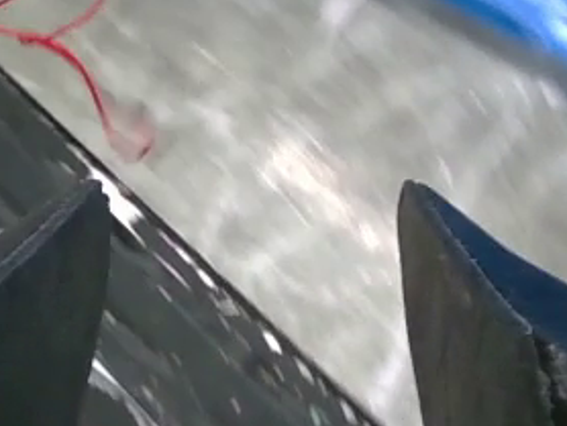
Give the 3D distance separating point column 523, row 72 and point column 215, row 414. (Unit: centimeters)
~17.8cm
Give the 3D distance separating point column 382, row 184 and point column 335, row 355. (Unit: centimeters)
~6.7cm
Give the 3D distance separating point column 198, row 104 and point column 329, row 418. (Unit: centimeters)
~13.4cm
